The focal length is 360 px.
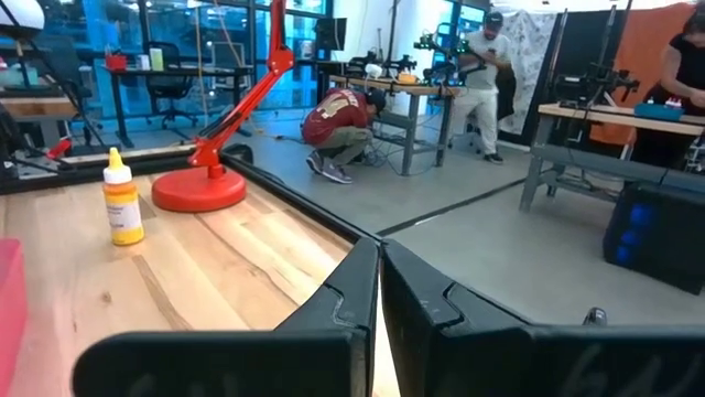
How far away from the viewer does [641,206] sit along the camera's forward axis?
1.85 meters

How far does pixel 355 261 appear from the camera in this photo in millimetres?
87

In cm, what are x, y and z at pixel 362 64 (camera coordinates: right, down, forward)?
(10.7, -119.0, 315.6)

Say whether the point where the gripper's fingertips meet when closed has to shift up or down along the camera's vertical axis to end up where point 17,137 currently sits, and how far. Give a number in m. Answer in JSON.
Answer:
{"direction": "up", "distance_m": 0.117}

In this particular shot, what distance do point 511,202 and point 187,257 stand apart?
8.751 feet

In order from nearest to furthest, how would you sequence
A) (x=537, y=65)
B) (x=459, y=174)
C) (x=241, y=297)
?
1. (x=241, y=297)
2. (x=459, y=174)
3. (x=537, y=65)

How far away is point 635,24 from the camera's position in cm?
262.5

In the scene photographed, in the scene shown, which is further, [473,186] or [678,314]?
[473,186]

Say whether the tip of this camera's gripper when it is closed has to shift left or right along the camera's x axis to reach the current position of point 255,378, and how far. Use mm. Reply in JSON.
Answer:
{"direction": "left", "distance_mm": 20}

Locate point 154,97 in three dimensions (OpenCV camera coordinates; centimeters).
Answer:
(-191.3, -99.5, 347.5)

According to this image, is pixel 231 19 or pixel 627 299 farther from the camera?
pixel 231 19

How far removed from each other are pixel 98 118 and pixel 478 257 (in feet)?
12.34

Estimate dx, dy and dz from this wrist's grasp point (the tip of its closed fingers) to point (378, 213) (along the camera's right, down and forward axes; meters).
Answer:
(0.166, 0.069, 2.203)

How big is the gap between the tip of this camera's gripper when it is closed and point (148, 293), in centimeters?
34.5

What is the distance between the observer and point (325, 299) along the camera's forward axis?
6.9 centimetres

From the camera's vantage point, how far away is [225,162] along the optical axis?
0.75 meters

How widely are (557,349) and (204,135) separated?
0.63 metres

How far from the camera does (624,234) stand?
1.94 metres

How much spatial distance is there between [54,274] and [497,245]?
6.730ft

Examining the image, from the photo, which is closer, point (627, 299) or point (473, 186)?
point (627, 299)

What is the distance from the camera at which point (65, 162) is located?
62.5 centimetres

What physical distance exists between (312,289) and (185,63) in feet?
12.88

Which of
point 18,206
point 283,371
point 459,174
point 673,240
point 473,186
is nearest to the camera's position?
point 283,371

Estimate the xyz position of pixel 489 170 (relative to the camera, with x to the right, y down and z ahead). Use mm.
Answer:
(1332, -281, 3435)

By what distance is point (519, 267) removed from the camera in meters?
1.85

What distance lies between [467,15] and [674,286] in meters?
3.19

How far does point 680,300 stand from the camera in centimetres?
169.5
